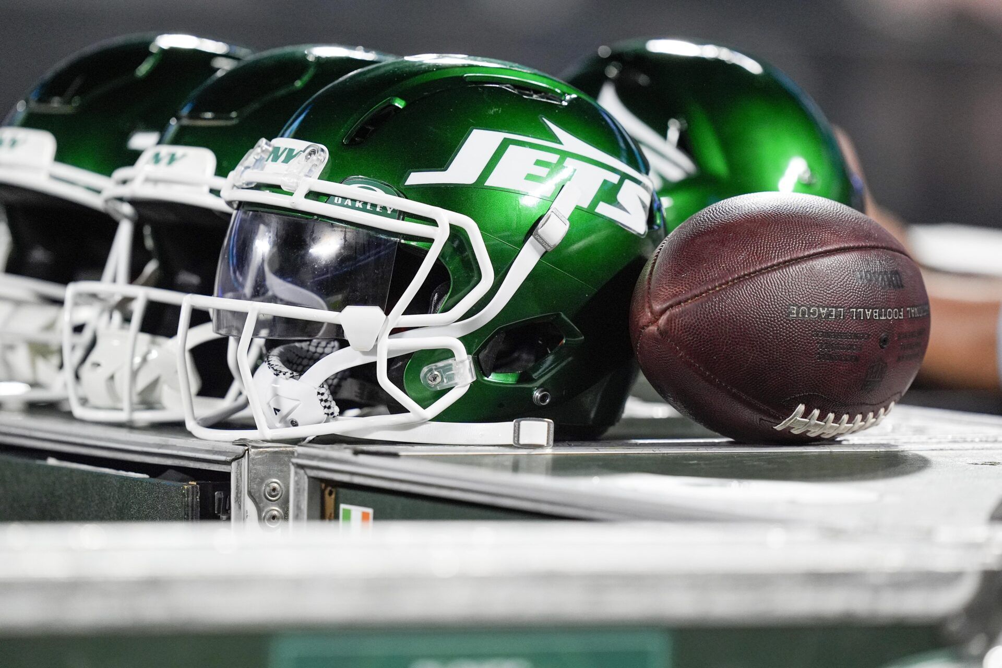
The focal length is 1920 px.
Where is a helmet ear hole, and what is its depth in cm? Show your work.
Position in the image: (519, 347)
Edge pixels: (480, 365), (560, 331)
Span in the image = √((560 - 480)² + (365 - 331)²) = 87 px
Physical span ≈ 6.2 cm
Distance = focal length · physical span / span in the image = 1920 · 6.2 / 87 = 136.8 cm
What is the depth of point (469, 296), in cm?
128.3
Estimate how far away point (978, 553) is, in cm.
92.3
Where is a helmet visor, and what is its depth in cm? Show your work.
Position in the image: (300, 272)
Edge pixels: (216, 277), (393, 265)
Span in the image = √((393 - 216)² + (277 - 265)²) = 177 px
Physical span ≈ 11.9 cm
Distance = focal length · physical span / span in the image = 1920 · 11.9 / 177 = 129.1 cm
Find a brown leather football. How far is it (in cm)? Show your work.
Position in the image: (780, 319)
Edge pixels: (630, 312), (927, 324)
Span in the image = √((927 - 630)² + (324 - 312)²) = 297 px
Physical span ≈ 19.9 cm
Distance = focal length · physical span / span in the image = 1920 · 19.9 / 297 = 128.6 cm
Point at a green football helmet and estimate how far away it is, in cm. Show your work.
Position in the image: (435, 259)
Edge pixels: (178, 335), (651, 195)
Span in the image = √((651 - 178)² + (335 - 195)²) = 493 px
Physical span ≈ 33.9 cm
Distance = focal length · physical span / span in the image = 1920 · 33.9 / 493 = 132.0 cm
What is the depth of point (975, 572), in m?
0.919
